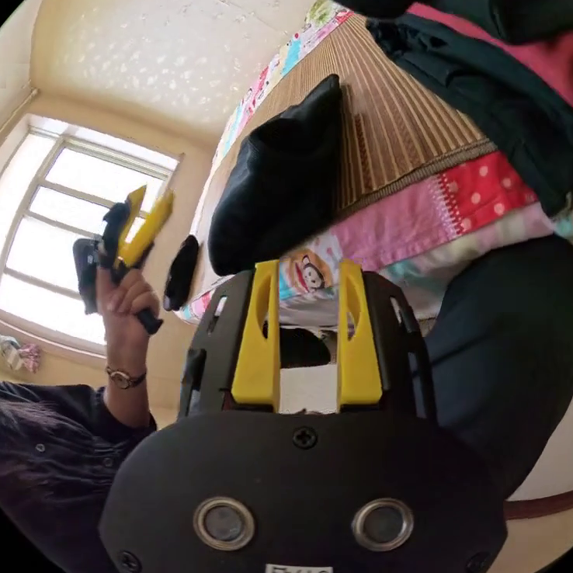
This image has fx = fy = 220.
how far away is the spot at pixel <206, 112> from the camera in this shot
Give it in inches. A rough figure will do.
~59in
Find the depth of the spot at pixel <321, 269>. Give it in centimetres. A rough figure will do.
~27cm
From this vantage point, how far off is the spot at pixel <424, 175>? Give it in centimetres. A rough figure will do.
~15cm
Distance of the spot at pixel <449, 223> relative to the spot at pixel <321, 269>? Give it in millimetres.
~159mm
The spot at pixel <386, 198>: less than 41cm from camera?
yes
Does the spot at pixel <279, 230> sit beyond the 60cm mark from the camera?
no
